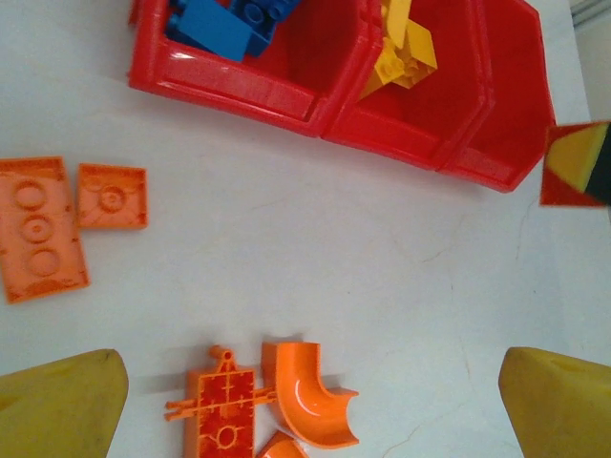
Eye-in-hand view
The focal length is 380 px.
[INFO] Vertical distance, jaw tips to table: 14 centimeters
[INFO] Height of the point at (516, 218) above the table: 0 centimeters
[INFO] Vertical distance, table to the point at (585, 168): 15 centimeters
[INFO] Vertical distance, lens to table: 22 centimeters
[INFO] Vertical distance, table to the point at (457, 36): 7 centimeters
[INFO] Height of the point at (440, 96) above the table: 5 centimeters
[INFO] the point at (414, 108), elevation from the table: 2 centimeters
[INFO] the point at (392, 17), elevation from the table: 5 centimeters
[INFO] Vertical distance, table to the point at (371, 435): 0 centimeters
